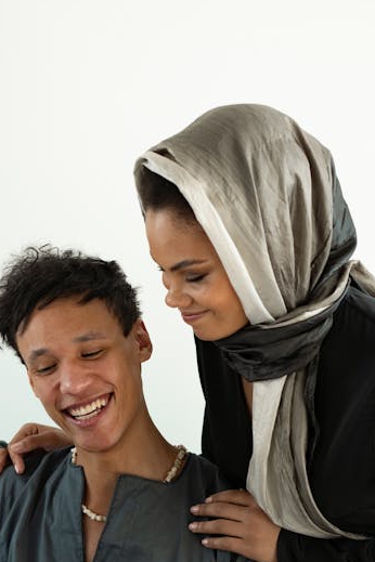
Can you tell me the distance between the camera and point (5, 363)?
2553 mm

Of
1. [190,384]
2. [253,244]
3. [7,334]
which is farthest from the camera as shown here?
[190,384]

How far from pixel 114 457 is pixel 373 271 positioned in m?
0.80

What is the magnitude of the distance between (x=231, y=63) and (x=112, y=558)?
107 centimetres

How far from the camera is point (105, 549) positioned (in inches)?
74.5

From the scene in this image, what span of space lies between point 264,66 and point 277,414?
0.97 m

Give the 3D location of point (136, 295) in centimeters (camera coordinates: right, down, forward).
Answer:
(-8, 2, 202)

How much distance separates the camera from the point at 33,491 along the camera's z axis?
2.01m

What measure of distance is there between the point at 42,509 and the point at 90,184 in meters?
0.74

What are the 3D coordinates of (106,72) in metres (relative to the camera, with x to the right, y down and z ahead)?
(-0.15, -0.39, 2.56)

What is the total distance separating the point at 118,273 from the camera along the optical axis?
6.57 feet

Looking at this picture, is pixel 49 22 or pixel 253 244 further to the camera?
pixel 49 22

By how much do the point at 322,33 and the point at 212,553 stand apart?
44.7 inches

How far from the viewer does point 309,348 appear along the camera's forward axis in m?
1.76

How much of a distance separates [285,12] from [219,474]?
1007 millimetres

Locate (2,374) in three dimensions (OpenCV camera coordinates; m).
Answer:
(-0.35, 0.18, 2.55)

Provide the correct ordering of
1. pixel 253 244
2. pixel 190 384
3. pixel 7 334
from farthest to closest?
1. pixel 190 384
2. pixel 7 334
3. pixel 253 244

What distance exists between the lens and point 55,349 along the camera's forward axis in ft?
6.22

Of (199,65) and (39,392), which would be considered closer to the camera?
(39,392)

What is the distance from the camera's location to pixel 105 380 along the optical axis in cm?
189

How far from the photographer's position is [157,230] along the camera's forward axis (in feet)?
5.66

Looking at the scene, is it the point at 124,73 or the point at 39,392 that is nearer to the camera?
the point at 39,392

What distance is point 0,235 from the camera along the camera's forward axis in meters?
2.53
